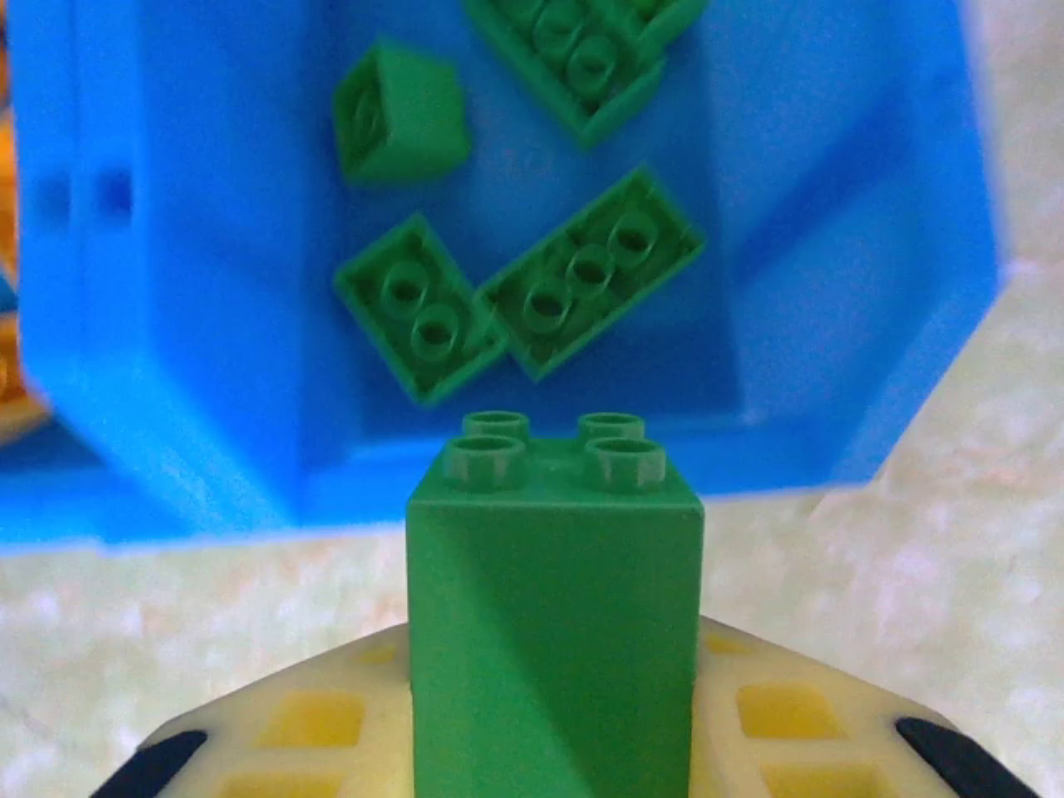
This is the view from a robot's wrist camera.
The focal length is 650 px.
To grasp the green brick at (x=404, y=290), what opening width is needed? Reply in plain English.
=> Around 3.2 cm, I'd say.
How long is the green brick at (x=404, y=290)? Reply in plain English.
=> Approximately 5.0 cm.
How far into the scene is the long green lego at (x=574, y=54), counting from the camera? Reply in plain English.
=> That's 19.9 cm.
